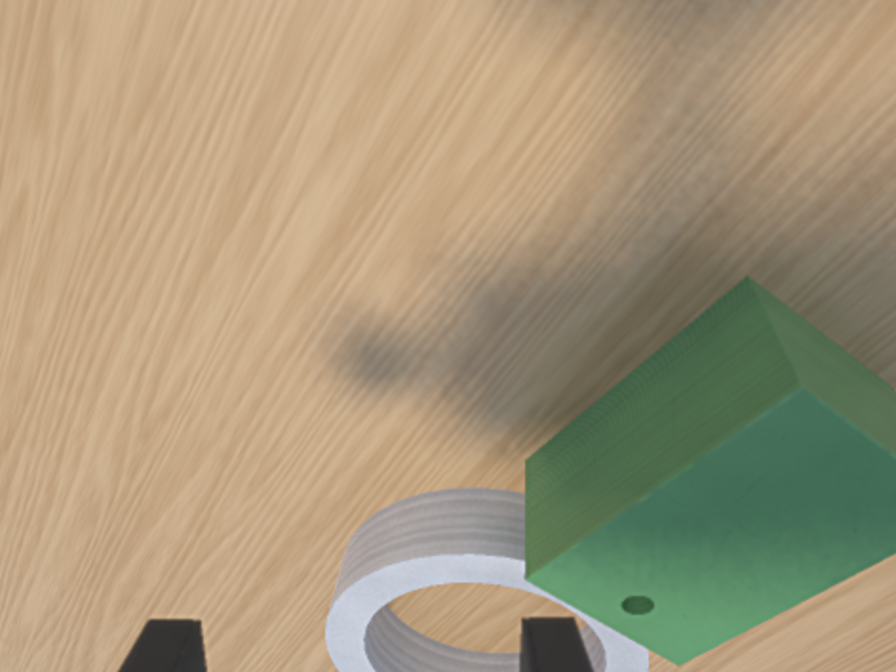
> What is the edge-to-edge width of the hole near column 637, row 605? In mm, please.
8
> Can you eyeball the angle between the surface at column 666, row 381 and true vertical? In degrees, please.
0
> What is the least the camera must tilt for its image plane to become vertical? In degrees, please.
53
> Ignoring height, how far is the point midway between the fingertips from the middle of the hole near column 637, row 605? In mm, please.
77
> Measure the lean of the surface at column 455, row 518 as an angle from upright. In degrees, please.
0
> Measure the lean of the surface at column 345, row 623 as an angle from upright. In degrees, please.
90
